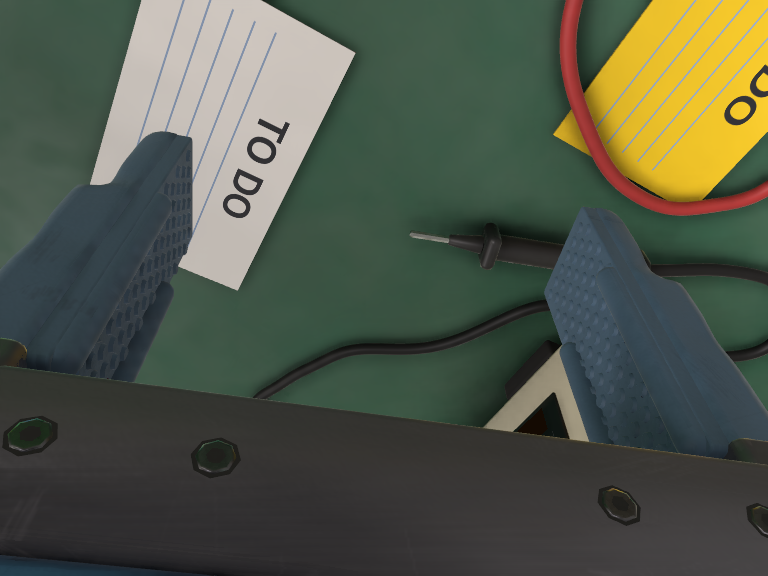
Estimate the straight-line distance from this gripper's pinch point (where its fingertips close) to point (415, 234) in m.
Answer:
0.113

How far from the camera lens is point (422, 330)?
310 millimetres

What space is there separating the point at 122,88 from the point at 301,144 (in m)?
0.072

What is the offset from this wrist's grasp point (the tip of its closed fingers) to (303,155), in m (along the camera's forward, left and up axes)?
(0.098, 0.034, 0.038)

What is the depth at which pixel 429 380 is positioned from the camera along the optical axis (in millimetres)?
332

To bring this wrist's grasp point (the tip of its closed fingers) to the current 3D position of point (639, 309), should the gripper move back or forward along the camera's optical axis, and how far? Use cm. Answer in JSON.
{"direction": "back", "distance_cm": 3.6}

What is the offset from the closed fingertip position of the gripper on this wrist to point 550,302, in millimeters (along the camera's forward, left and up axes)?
(7, -45, -21)

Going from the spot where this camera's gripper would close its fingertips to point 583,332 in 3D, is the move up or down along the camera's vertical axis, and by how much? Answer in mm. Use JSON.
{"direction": "down", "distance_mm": 27}

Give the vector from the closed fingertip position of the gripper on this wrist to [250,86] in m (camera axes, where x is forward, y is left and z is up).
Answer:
(0.081, 0.052, 0.062)

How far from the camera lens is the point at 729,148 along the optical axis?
0.249m

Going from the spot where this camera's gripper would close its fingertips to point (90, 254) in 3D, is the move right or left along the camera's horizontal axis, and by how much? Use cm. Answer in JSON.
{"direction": "left", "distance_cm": 4.8}

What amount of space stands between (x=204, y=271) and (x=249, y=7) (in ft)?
0.400

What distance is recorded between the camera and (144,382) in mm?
333

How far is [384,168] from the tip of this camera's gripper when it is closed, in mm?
110

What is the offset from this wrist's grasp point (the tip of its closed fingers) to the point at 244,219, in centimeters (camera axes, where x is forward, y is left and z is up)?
(11.6, 6.3, 1.4)

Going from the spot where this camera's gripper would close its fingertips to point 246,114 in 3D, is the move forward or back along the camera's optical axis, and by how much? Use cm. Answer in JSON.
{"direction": "forward", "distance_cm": 8.8}

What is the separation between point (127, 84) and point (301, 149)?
2.79 inches

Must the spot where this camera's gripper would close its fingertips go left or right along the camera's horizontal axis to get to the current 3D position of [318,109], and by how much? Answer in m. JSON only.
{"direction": "left", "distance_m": 0.026}

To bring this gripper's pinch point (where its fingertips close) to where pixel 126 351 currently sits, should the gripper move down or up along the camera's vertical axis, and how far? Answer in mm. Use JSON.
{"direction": "down", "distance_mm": 29}

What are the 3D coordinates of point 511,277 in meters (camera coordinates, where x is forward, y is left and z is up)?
(0.291, -0.062, 0.005)
